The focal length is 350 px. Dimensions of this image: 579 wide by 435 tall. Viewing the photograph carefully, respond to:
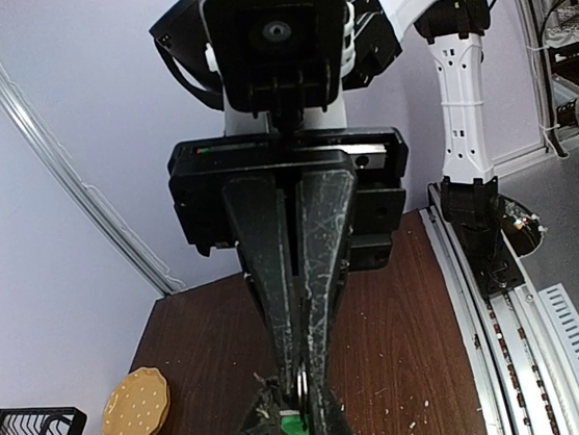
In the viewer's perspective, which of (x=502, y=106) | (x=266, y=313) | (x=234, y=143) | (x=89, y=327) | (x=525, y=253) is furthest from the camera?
(x=89, y=327)

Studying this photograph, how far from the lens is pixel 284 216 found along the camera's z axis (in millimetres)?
119

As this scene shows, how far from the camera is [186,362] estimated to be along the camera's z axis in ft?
2.114

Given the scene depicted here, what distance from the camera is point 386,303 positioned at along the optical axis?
0.535 m

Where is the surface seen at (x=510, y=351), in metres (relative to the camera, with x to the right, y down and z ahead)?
(0.285, 0.171, 0.365)

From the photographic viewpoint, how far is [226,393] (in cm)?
54.0

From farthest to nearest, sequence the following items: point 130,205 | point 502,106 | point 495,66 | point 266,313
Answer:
point 130,205, point 502,106, point 495,66, point 266,313

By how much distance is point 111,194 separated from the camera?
0.766 meters

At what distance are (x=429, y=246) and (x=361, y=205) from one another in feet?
1.584

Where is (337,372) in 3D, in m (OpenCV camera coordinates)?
(0.071, 0.228, 0.480)

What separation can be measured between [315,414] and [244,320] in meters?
0.616

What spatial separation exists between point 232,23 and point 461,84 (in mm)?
390

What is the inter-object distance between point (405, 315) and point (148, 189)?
60.0 centimetres

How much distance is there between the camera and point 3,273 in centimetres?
51.5

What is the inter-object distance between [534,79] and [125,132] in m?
0.833

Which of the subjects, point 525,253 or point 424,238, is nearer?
point 525,253

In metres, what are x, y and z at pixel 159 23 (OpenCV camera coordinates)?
(-0.068, -0.101, 0.155)

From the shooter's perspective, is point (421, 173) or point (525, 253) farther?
point (421, 173)

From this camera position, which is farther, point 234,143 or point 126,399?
point 126,399

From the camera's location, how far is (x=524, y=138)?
59.6cm

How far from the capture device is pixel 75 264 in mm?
692

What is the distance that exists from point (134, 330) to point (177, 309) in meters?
0.126

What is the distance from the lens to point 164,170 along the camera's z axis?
0.719 m
